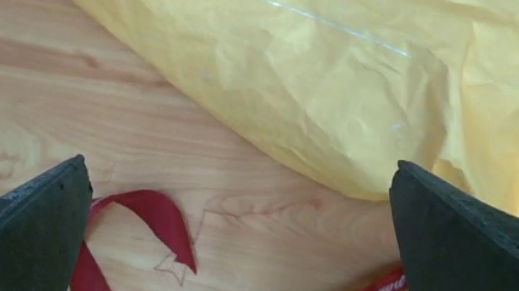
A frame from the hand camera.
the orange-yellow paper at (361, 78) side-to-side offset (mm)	right 65
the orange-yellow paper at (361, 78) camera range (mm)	287
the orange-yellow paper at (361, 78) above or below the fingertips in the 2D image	above
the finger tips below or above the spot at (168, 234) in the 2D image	above
